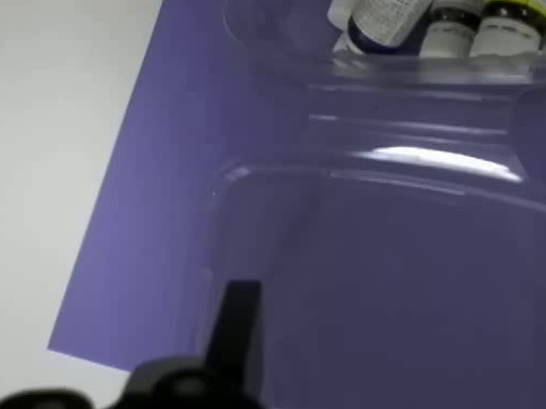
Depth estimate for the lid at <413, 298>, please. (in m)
0.294 meters
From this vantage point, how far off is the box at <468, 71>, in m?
0.287 meters
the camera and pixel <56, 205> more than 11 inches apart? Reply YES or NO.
YES
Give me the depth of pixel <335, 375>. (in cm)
30.3 centimeters
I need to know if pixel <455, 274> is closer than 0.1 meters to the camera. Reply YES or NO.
NO
